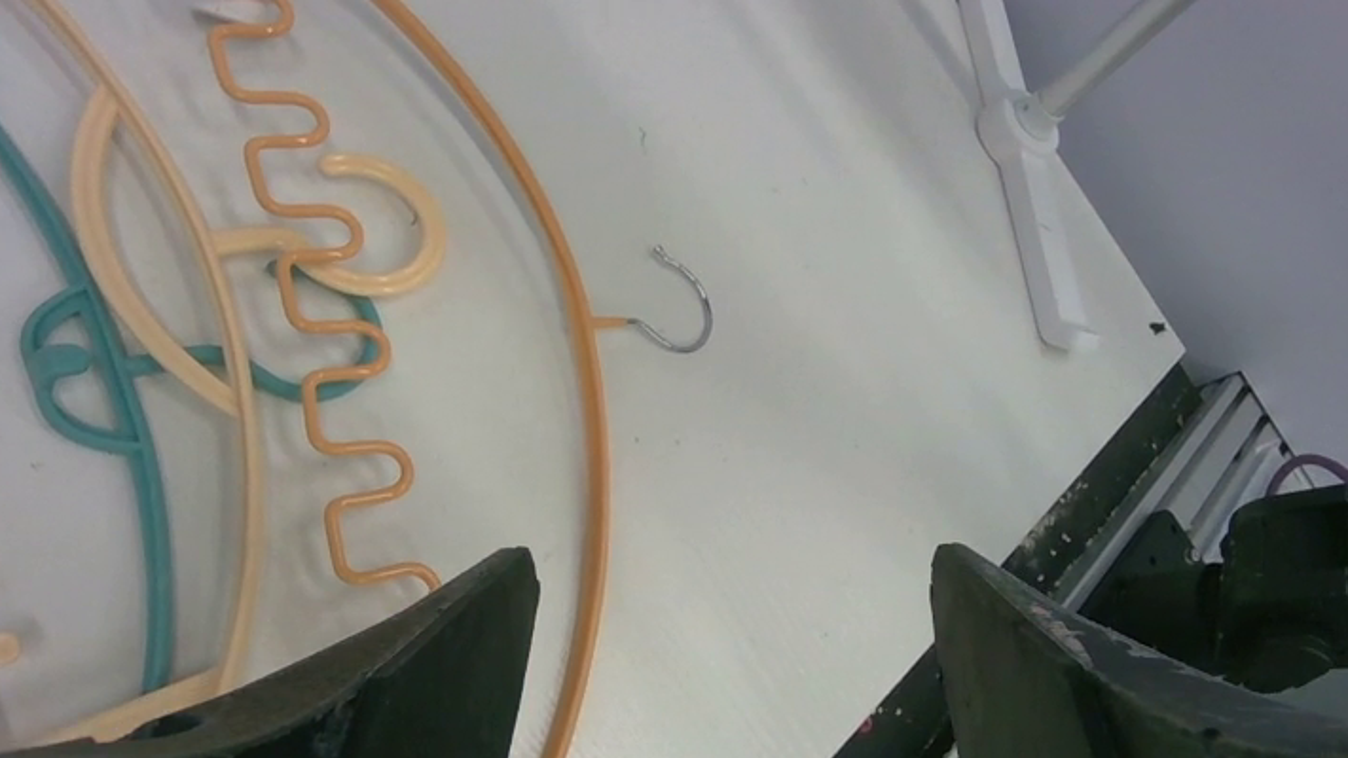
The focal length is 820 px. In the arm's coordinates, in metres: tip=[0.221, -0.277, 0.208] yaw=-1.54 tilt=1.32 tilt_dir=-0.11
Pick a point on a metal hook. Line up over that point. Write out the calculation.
Metal hook: at (660, 254)
Spot straight below the gripper: (485, 688)
Error right in the image ≈ 0.062 m
Error up in the image ≈ 0.217 m
Image right, in the arm's axes = (cos(yaw), sin(yaw)) = (cos(-1.54), sin(-1.54)) = (0.031, -1.000)
Image up, in the arm's axes = (-sin(yaw), cos(yaw)) = (1.000, 0.031)
Move = error right * image right + error up * image up = 0.062 * (0.031, -1.000) + 0.217 * (1.000, 0.031) = (0.219, -0.055) m
Goal = tip + move = (0.221, -0.277) + (0.219, -0.055) = (0.440, -0.332) m
Distance to move = sqrt(0.219^2 + (-0.055)^2) = 0.226 m
Lined up already (within 0.02 m)? 0.226 >= 0.02, so no
